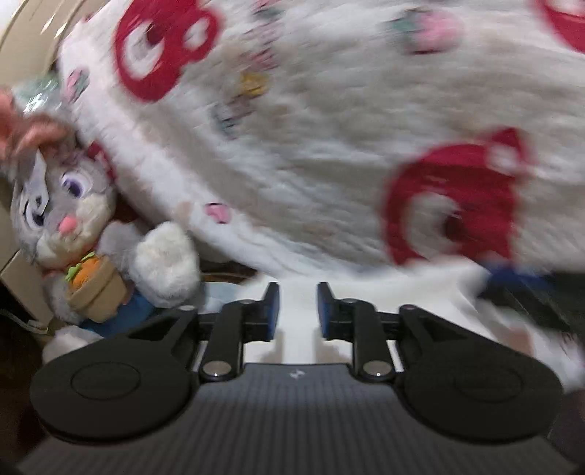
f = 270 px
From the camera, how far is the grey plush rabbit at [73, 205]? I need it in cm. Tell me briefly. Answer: Roughly 31.4 centimeters.
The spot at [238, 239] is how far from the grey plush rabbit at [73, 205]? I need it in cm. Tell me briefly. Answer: 28.1 centimeters
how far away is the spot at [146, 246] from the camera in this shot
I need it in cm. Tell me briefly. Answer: Roughly 37.5 centimeters.
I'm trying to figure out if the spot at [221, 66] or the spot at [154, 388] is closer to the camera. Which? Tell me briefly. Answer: That would be the spot at [154, 388].
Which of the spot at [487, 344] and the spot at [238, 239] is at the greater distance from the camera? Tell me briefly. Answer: Probably the spot at [238, 239].
